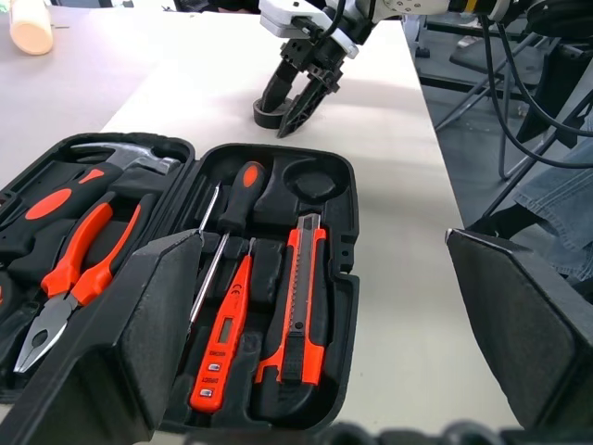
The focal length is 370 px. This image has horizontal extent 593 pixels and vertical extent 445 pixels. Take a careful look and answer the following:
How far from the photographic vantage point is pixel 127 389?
0.204 feet

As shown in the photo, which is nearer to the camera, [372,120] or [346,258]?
[346,258]

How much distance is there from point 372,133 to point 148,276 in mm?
379

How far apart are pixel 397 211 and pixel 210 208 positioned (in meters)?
0.16

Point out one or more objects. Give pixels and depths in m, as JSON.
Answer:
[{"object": "utility knife", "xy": [296, 297], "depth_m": 0.236}, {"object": "orange tester screwdriver", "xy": [223, 344], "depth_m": 0.214}]

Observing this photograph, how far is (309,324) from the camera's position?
222 millimetres

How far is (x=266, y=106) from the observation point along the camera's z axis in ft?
1.29

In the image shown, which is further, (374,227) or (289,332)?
(374,227)

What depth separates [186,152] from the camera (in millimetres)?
342

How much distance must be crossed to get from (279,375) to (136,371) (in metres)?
0.15

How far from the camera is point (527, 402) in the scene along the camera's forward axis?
6.9 cm

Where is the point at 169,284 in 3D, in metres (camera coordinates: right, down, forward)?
(-0.027, 0.013, 0.077)

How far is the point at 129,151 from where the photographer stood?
0.34 meters

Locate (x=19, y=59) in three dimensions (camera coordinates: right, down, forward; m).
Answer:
(-0.354, -0.211, 0.461)

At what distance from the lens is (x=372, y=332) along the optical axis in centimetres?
24.2

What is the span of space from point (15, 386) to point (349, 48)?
0.35 meters

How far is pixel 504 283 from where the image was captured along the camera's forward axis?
0.251 feet

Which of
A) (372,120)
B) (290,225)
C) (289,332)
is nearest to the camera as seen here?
(289,332)
